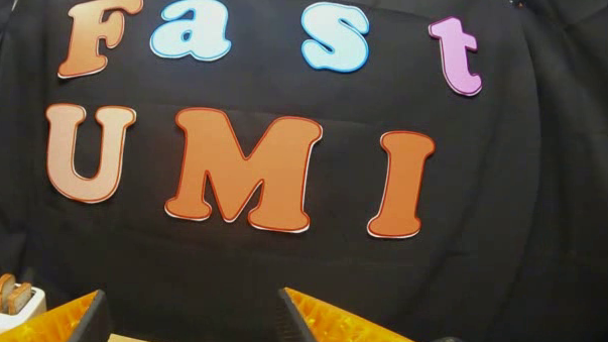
camera to the surface at (285, 279) distance pls
Give it in centimetres. A rough figure will do. Number only. 82
What distance is the surface at (215, 69) from the camera at? Give it in centimetres. A rough figure will do. Number only. 83
Straight-line distance, the surface at (312, 64) to the surface at (285, 279)? Give it in centimetres. A rough figure will do. Number only. 66
Estimate, in the real 3D scene, the distance from the surface at (126, 4) to the surface at (348, 231). Give it in centimetres. A rough figure will do. Number only. 104
Need depth of the surface at (312, 64) from the camera. Give it in centimetres. A rough figure will do. Number only. 87
Between the surface at (215, 69) and the surface at (2, 52), how far is it? Give it in centimetres. A rough figure will do. Number only. 84
what depth is the surface at (458, 234) at
Give it in centimetres. A rough figure will do. Number only. 89
